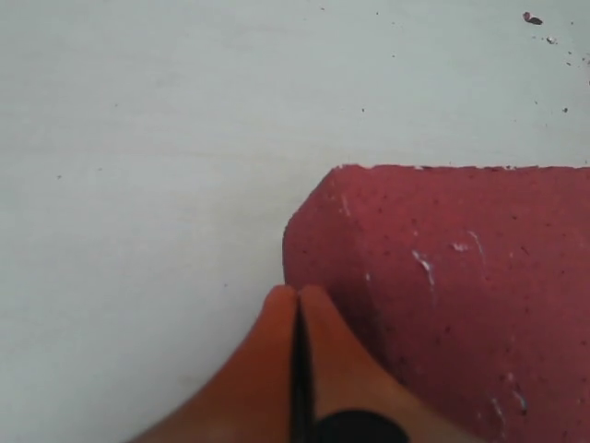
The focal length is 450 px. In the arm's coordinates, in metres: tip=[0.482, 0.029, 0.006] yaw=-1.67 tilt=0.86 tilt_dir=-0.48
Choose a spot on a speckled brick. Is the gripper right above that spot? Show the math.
Speckled brick: at (455, 268)
Spot straight below the gripper: (266, 334)
Error right in the picture ≈ 0.030 m
Error up in the picture ≈ 0.011 m
Picture right, in the arm's axes = (cos(yaw), sin(yaw)) = (cos(-1.67), sin(-1.67)) = (-0.099, -0.995)
Picture up, in the arm's axes = (-sin(yaw), cos(yaw)) = (0.995, -0.099)
Move = error right × picture right + error up × picture up = 0.030 × (-0.099, -0.995) + 0.011 × (0.995, -0.099) = (0.008, -0.031) m
New position = tip + move = (0.482, 0.029) + (0.008, -0.031) = (0.490, -0.002) m
Distance to move = √(0.008² + (-0.031)²) = 0.032 m
Lined up (within 0.02 m)? 0.032 ≥ 0.02, so no
